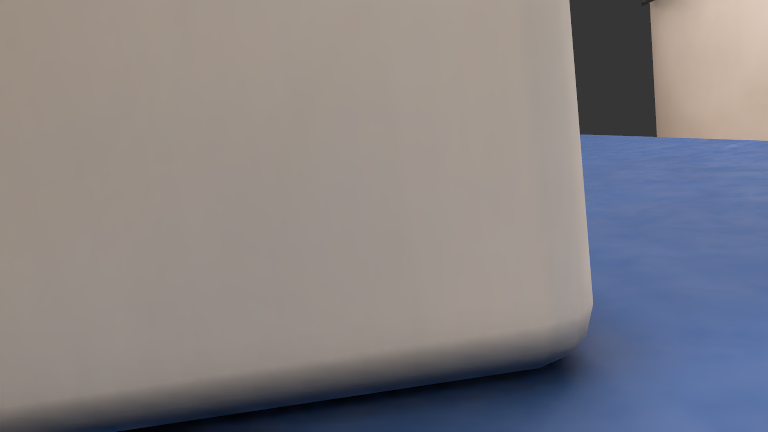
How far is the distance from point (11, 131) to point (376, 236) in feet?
0.458

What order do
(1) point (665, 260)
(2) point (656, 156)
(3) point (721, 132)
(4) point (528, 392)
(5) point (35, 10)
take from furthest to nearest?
(3) point (721, 132)
(2) point (656, 156)
(1) point (665, 260)
(4) point (528, 392)
(5) point (35, 10)

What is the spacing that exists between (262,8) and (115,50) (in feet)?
0.181

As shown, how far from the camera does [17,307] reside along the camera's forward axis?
0.660 ft

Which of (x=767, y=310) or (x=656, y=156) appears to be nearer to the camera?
(x=767, y=310)

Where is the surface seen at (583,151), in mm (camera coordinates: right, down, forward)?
(433, -140, 1122)

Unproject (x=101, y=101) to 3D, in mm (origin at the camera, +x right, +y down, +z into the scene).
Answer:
(-103, -42, 189)

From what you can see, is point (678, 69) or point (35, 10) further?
point (678, 69)

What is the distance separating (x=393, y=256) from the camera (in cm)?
20.2

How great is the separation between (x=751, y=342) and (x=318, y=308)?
19.3cm

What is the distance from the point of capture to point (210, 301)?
203 mm

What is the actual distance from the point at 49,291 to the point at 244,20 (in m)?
0.128

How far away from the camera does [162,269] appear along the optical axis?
0.657ft

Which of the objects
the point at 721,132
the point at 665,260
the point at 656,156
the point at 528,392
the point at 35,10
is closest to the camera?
the point at 35,10

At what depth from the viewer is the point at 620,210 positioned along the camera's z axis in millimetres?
522

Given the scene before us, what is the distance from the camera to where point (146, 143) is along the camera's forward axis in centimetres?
19.2

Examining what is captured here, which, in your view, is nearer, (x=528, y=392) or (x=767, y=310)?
(x=528, y=392)

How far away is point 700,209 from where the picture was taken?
479 millimetres

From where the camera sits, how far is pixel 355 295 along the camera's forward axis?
204mm

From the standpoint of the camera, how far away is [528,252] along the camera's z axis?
0.204 m

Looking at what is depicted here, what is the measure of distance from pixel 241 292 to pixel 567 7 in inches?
6.65

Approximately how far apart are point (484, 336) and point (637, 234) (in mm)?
278

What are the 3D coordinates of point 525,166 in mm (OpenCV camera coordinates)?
(54, -19, 198)
